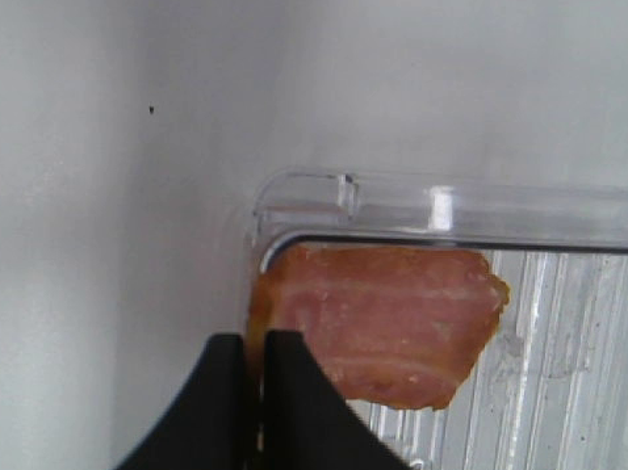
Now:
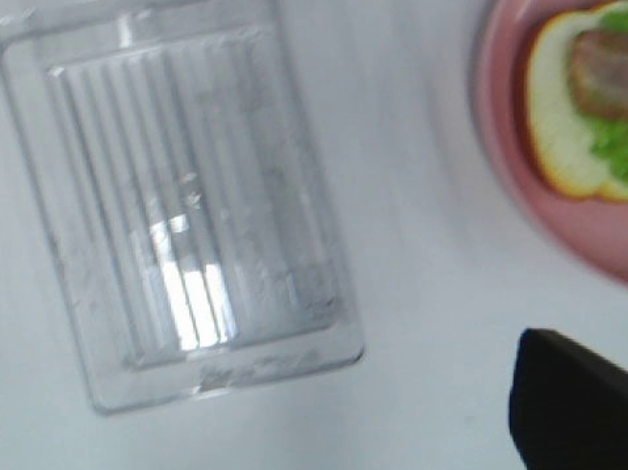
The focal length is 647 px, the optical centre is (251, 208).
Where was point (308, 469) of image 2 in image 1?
out of view
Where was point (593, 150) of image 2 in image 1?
out of view
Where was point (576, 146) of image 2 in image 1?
out of view
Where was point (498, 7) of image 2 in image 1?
out of view
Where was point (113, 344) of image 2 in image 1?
out of view
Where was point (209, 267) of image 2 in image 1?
out of view
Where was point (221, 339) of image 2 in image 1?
out of view
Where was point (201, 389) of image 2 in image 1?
out of view
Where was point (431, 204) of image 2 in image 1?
out of view
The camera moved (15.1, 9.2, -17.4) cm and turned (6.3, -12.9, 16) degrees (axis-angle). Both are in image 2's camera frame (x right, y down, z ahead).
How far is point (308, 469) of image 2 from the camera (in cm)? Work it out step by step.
In image 1: out of view, so can't triangulate
Depth by eye ≈ 35.6 cm
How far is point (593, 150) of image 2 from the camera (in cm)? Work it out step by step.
In image 1: out of view, so can't triangulate
Depth by eye ≈ 32.0 cm
